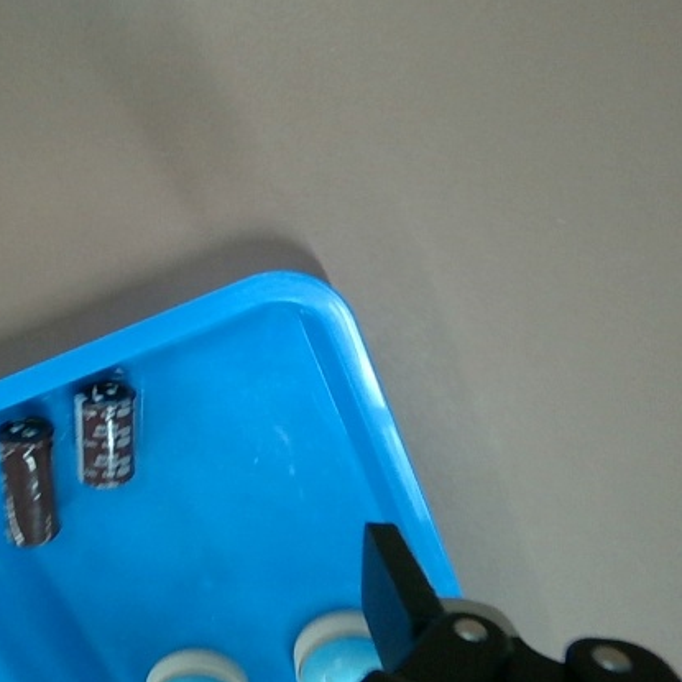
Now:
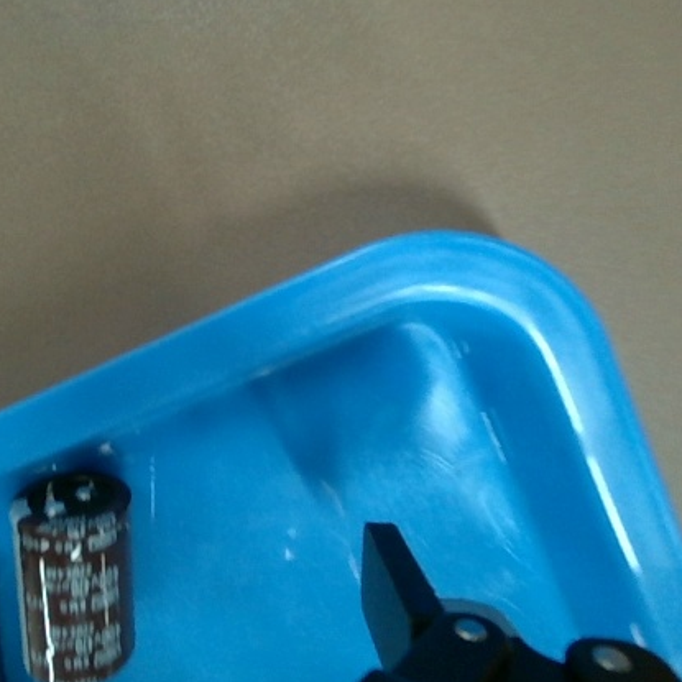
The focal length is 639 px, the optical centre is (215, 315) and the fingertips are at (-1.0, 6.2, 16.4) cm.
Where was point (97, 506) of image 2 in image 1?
[121, 396]
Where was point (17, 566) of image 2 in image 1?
[78, 425]
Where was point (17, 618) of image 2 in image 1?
[76, 454]
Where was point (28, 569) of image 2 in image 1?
[86, 426]
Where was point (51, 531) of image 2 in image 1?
[98, 407]
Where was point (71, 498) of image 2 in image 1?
[105, 393]
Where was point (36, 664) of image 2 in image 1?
[88, 475]
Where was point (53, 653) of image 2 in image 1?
[97, 469]
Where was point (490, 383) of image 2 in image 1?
[316, 339]
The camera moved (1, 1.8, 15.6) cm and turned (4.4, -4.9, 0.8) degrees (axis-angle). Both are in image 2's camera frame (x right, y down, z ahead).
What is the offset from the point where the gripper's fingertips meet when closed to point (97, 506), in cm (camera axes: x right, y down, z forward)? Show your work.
Match in image 1: (121, 396)
Lens distortion: small
Without the rotation = (121, 396) rotated by (-4.4, 4.9, -0.8) degrees = (177, 446)
Parallax in x = 177 - 97 = 80 px
Pixels from centre = 177 - 215 = -38 px
Depth = (focal length * move right - pixels from centre * move ahead) / parallax = (639 * 1 - (-38) * 15.6) / 80 = (639 - (-592.8)) / 80 = 1231.8 / 80 = 15.4 cm
Right of the camera = (x - centre x) * depth / focal length = (97 - 215) * 15.4 / 639 = -2.8 cm
Down from the camera = (y - centre y) * depth / focal length = (506 - 315) * 15.4 / 639 = 4.6 cm
From the fingertips = (right, down, depth) - fingertips = (-2.8, 4.6, 15.4) - (-1.0, 6.2, 16.4) = (-1.8, -1.6, -1.0) cm
Would the fingertips close on that exact spot? maybe
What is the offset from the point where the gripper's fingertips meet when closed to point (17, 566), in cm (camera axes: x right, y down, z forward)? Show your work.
Match in image 1: (78, 425)
Lens distortion: small
Without the rotation = (78, 425) rotated by (-4.4, 4.9, -0.8) degrees = (134, 476)
Parallax in x = 134 - 17 = 117 px
Pixels from centre = 134 - 215 = -81 px
Depth = (focal length * move right - pixels from centre * move ahead) / parallax = (639 * 1 - (-81) * 15.6) / 117 = (639 - (-1263.6)) / 117 = 1902.6 / 117 = 16.3 cm
Right of the camera = (x - centre x) * depth / focal length = (17 - 215) * 16.3 / 639 = -5.1 cm
Down from the camera = (y - centre y) * depth / focal length = (566 - 315) * 16.3 / 639 = 6.4 cm
From the fingertips = (right, down, depth) - fingertips = (-5.1, 6.4, 16.3) - (-1.0, 6.2, 16.4) = (-4.1, 0.2, -0.1) cm
Would the fingertips close on that exact spot? maybe
